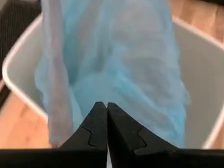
I need the actual distance from the surface at (195,154) to the bin near (220,101), not the on-screen one. Use a full sentence.
The estimated distance from the bin near (220,101) to the surface at (195,154) is 19.5 cm.
Distance of the surface at (22,62) from the lens? Use a full sentence.
The surface at (22,62) sits 20.7 cm from the camera.
So how far is the surface at (172,2) from the surface at (155,136)? Use a full sentence.
In the real scene, the surface at (172,2) and the surface at (155,136) are separated by 63.6 cm, point to point.
Figure out the depth difference between the surface at (149,140) and the closer surface at (195,154)
Use a full sentence.
How much farther the surface at (149,140) is than the surface at (195,154) from the camera: 2.8 cm.
How far apart, point to point, are the surface at (22,62) and the surface at (149,140)? Reply in plain English.
Straight-line distance, the surface at (22,62) to the surface at (149,140): 18.8 cm.
Depth of the surface at (208,26) from the viewer? Use a full sentence.
From the viewpoint of this photo, the surface at (208,26) is 58.6 cm away.
Depth estimate for the bin near (220,101), please. Use a full sentence.
The photo places the bin near (220,101) at a depth of 20.8 cm.
